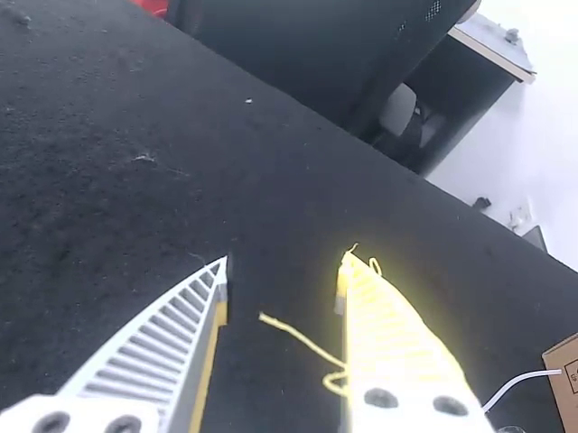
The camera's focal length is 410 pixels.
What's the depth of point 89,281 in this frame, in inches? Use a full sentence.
From where the picture was taken, point 89,281 is about 8.3 in away.
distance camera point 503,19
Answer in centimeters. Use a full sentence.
The estimated depth of point 503,19 from the camera is 172.4 cm.
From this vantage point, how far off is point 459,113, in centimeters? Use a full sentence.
From where the picture was taken, point 459,113 is about 166.1 cm away.
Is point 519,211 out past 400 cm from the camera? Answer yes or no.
no
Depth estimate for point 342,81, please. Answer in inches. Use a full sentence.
The camera sees point 342,81 at a depth of 28.4 in.
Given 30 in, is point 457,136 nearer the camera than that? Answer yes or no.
no
